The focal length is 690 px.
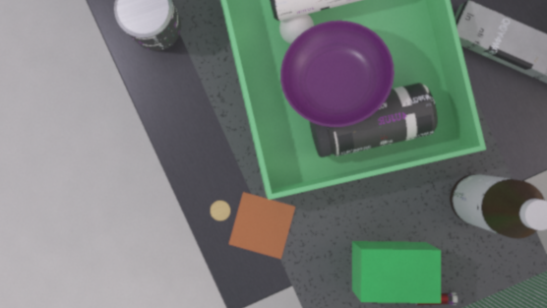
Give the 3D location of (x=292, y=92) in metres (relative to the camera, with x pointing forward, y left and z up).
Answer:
(0.833, -0.023, 0.075)

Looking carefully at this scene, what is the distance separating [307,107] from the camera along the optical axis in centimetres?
83.1

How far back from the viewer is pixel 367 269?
0.834 m

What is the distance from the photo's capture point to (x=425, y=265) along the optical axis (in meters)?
0.837

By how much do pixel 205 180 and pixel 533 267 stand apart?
0.431 metres

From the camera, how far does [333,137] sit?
831 mm

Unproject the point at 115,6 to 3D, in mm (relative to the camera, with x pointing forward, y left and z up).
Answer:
(762, 177, 166)

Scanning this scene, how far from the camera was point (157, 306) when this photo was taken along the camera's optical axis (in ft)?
5.025

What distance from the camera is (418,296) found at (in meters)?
0.837

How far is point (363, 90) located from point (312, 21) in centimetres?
10.9

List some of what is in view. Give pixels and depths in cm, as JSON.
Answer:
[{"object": "jar", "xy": [383, 125], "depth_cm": 83.1}, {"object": "bottle", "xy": [501, 205], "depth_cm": 75.4}, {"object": "coin", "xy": [219, 210], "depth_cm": 89.1}]

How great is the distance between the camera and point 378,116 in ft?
2.723

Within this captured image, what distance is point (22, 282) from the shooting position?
4.975 feet
